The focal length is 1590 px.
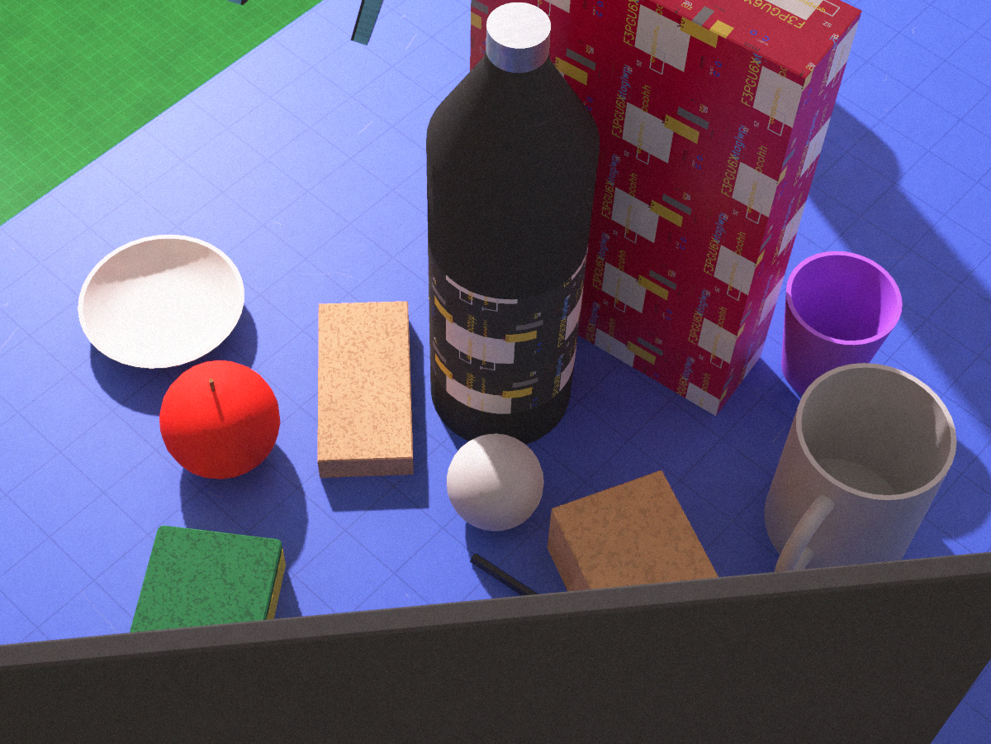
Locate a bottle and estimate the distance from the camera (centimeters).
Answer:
[508, 235], 79.9 centimeters

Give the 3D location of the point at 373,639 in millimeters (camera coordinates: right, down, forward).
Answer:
(-35, 76, 452)

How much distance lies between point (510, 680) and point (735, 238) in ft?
1.381

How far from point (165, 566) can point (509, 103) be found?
334 millimetres

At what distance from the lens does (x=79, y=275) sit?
1038mm

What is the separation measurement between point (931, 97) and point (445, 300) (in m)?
0.465

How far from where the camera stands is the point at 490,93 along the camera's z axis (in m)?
0.756

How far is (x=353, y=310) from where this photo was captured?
100.3 cm

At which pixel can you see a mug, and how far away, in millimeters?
[864, 452], 957 millimeters

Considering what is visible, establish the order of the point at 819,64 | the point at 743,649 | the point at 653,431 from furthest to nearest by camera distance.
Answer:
the point at 653,431 → the point at 819,64 → the point at 743,649

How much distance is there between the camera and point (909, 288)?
104.9 cm

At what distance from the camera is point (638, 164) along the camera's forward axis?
0.860 metres

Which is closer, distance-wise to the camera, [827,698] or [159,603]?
[827,698]

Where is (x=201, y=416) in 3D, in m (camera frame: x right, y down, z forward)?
(-0.168, 0.025, 0.909)

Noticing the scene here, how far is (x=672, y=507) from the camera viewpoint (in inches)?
35.32

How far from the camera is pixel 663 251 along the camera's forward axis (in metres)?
0.902

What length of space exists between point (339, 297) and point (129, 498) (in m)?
0.190

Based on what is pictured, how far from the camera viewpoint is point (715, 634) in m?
0.477
